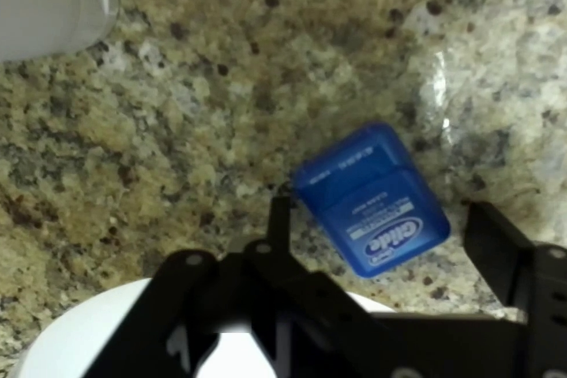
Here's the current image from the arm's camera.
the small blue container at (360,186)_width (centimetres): 3.8
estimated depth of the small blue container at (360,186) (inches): 5.7
